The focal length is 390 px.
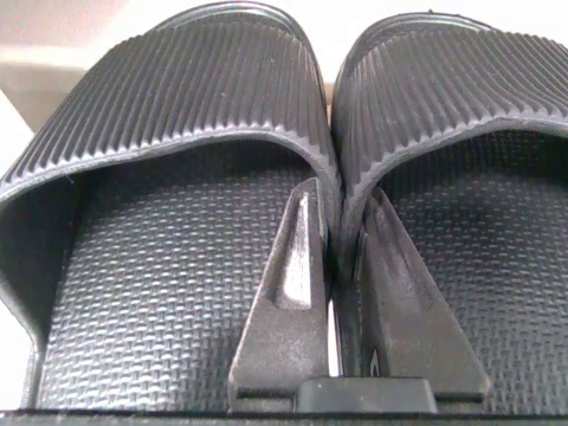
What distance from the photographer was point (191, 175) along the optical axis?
0.745 ft

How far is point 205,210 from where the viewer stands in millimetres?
223

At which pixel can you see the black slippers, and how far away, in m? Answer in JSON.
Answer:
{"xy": [193, 201], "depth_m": 0.223}

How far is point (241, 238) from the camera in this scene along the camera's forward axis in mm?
219

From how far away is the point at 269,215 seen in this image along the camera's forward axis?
22.5cm

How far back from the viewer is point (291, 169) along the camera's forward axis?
227 mm

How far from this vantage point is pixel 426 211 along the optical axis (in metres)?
0.214

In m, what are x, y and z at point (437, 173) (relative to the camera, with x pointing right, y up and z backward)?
(0.088, 0.023, -0.218)

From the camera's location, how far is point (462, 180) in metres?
0.217

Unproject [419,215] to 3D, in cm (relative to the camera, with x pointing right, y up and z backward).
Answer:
(7.6, -0.2, -21.4)

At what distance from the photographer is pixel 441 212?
214 mm
